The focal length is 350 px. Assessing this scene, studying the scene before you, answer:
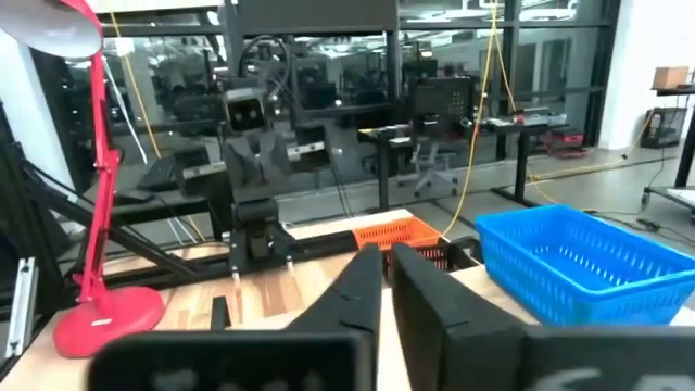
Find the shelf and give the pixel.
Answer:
(382, 259)

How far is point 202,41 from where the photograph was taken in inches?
131.20

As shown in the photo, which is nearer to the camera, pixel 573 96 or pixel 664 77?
pixel 664 77

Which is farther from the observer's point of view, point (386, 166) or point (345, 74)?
point (345, 74)

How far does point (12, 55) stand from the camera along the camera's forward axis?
266.1 cm

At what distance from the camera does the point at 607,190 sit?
3449mm

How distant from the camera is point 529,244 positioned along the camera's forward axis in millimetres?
406

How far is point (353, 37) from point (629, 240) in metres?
3.769

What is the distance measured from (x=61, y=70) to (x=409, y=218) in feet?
11.738

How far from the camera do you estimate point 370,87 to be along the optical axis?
3846 millimetres

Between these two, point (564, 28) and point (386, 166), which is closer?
point (386, 166)

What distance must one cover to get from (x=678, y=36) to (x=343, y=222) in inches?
218.63

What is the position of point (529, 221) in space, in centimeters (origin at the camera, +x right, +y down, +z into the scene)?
(19.8, 2.7, 40.1)

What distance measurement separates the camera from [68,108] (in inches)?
119.49

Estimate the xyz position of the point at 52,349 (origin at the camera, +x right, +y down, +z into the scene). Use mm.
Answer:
(-463, 231, 532)

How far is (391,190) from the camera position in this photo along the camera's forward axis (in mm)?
3701

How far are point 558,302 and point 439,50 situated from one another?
416.7cm

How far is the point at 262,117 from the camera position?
18.02 inches
